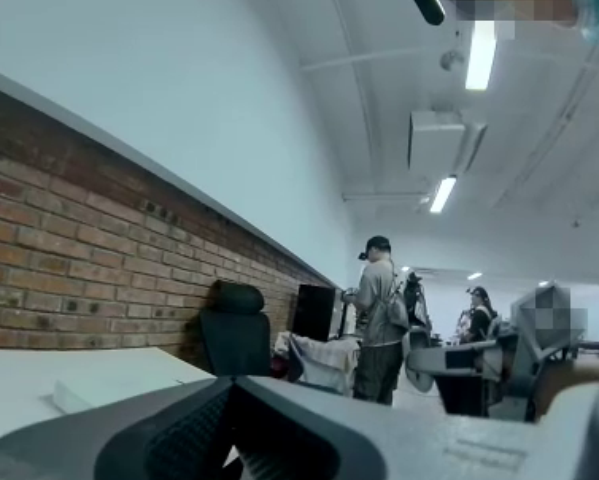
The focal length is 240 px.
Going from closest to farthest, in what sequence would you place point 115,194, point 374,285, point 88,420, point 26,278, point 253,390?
point 88,420 < point 253,390 < point 26,278 < point 115,194 < point 374,285

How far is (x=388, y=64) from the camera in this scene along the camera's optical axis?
2.122 m

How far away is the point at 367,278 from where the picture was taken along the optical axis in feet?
6.216

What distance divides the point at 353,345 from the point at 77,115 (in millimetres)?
2391

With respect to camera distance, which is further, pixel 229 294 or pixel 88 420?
pixel 229 294

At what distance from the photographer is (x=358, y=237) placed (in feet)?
16.739

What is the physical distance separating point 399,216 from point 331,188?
8.089 feet

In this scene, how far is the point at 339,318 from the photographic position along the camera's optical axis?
7.688 ft

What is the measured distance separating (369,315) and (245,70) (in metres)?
1.840

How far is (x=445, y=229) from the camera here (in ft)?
15.329

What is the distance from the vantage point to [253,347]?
118.7cm

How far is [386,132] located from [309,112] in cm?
138.9

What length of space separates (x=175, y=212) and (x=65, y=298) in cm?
56.0

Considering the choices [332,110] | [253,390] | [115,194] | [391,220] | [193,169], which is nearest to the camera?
[253,390]

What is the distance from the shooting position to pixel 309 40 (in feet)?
5.823

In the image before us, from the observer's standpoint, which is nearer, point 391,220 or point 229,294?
point 229,294

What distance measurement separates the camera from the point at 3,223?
31.0cm

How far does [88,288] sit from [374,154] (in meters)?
3.625

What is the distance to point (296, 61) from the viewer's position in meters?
1.905

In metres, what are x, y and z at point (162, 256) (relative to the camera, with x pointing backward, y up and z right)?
(-0.856, -0.065, -0.547)

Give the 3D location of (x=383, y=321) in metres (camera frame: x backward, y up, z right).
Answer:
(-1.759, -0.589, 0.641)

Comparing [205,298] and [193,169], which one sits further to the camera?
[205,298]

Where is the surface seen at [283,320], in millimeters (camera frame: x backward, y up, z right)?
(-2163, -742, -126)
